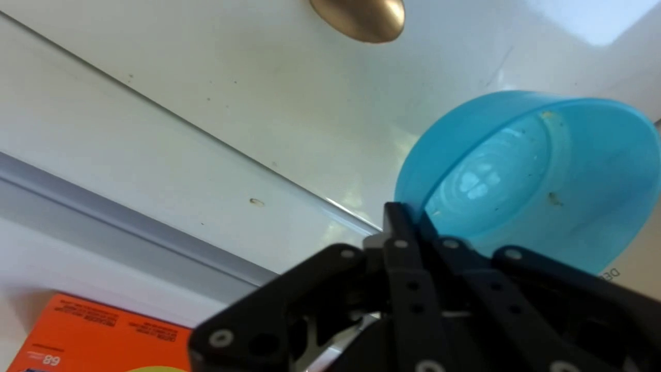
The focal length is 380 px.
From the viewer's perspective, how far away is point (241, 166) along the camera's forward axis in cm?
25.5

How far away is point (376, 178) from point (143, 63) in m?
0.16

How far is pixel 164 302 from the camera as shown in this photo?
1.123 feet

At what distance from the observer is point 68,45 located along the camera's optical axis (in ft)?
0.66

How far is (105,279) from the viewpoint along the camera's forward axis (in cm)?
32.0

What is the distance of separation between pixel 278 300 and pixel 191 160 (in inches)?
7.01

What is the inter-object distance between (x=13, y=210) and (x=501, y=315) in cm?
33.8

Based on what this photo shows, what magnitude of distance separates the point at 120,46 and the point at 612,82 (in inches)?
11.18

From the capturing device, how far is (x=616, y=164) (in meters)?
0.18

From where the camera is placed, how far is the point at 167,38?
0.659ft

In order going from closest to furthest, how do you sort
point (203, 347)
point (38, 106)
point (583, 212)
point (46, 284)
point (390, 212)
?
point (203, 347) → point (390, 212) → point (583, 212) → point (38, 106) → point (46, 284)

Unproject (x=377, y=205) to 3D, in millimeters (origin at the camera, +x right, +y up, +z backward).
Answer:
(32, -13, -280)

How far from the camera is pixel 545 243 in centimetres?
20.3

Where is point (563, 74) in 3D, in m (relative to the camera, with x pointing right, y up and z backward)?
(0.136, 0.067, -0.223)

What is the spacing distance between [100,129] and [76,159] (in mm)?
31

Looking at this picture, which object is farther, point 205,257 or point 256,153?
point 205,257

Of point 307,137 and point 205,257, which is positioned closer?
point 307,137

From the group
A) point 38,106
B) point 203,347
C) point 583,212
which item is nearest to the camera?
point 203,347

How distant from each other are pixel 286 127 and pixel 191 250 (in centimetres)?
17.7

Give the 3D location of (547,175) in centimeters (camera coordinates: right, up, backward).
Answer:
(11.2, 0.6, -19.9)

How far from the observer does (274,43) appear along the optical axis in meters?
0.20

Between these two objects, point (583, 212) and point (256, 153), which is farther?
point (256, 153)

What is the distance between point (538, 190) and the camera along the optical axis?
0.668 ft
